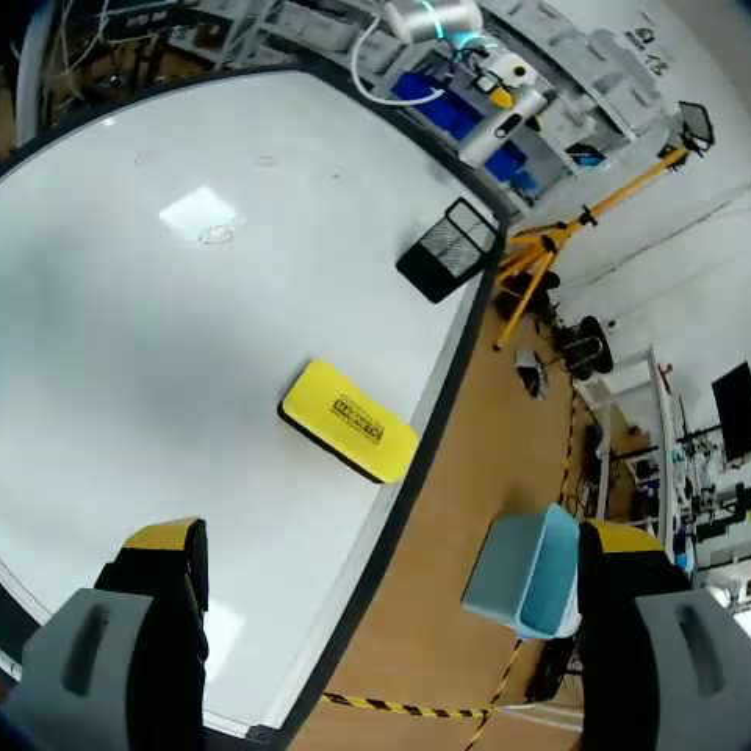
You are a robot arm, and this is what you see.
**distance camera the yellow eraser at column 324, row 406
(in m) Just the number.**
0.235

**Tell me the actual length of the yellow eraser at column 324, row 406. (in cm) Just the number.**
10.7

